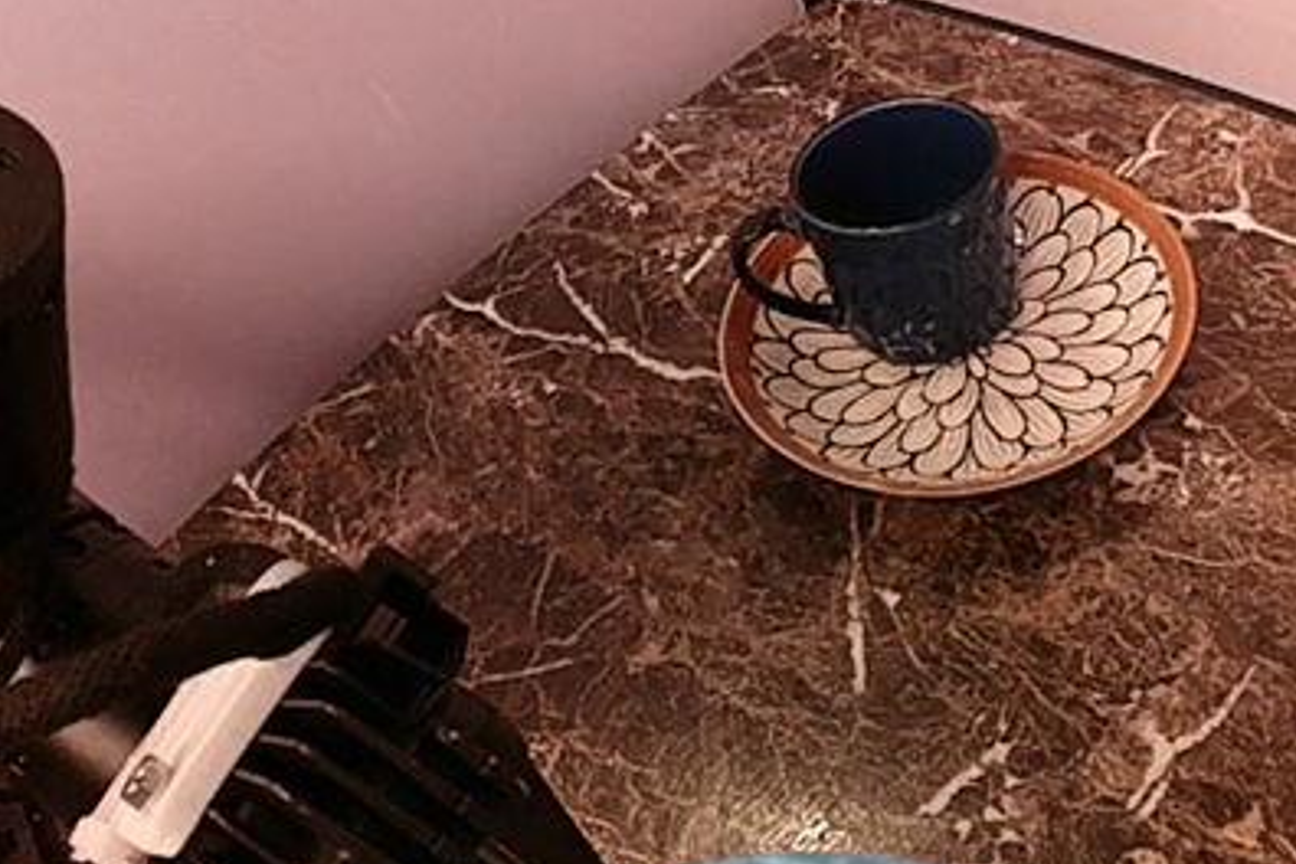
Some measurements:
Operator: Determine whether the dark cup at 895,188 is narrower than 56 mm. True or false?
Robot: False
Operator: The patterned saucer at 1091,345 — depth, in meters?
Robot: About 0.471 m
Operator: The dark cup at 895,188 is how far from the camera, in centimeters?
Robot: About 48.6 cm
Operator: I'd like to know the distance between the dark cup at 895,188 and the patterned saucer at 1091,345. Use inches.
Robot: About 4.3 in
